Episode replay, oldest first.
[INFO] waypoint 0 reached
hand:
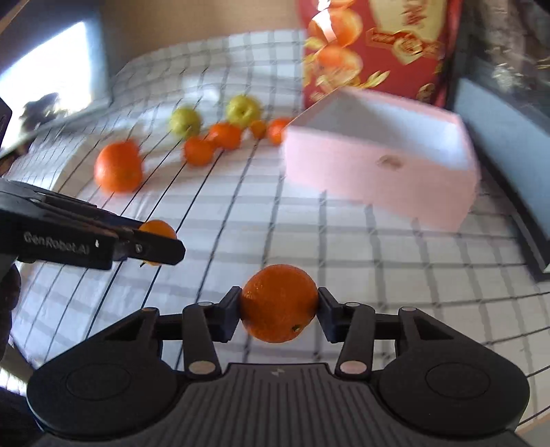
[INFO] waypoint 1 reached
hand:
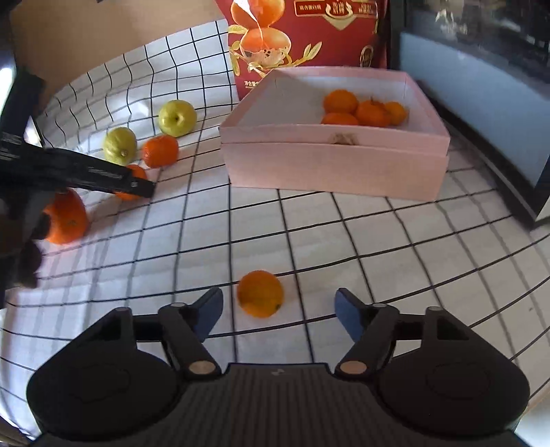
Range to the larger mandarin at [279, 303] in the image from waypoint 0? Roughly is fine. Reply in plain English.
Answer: Close to 11 cm.
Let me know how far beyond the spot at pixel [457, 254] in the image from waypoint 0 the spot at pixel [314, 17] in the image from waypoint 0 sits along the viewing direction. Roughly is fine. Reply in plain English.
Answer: Something like 11 cm.
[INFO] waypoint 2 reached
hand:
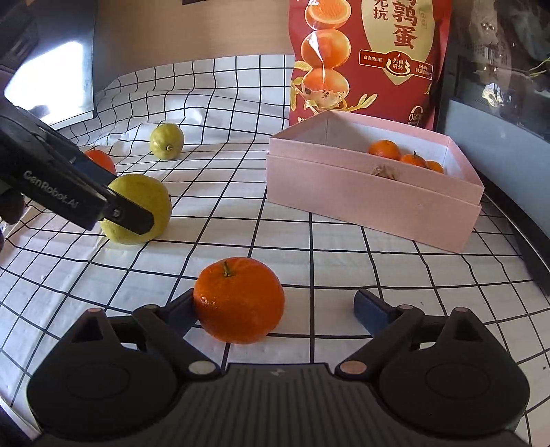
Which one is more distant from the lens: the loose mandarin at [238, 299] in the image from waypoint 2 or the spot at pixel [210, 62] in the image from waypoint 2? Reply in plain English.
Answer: The spot at pixel [210, 62] in the image from waypoint 2 is further away.
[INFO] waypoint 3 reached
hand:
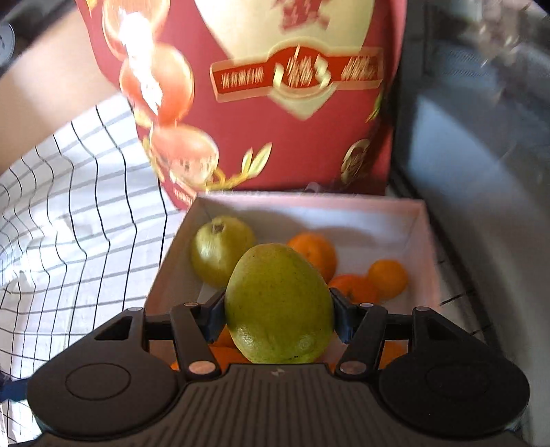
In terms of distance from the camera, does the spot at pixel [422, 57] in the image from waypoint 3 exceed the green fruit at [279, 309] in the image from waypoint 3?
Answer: Yes
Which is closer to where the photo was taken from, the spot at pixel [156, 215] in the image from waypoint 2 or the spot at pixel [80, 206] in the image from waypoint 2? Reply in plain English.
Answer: The spot at pixel [80, 206] in the image from waypoint 2 is closest.
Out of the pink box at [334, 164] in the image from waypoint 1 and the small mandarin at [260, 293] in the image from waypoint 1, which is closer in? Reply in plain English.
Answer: The small mandarin is in front.
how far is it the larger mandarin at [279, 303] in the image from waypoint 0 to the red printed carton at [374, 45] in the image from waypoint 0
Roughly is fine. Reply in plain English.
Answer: About 39 cm, straight-line.
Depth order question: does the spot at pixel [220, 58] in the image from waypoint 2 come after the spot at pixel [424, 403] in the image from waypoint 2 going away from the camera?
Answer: Yes
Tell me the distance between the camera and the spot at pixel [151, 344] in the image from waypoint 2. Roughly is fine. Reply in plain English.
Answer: The depth is 6 cm.
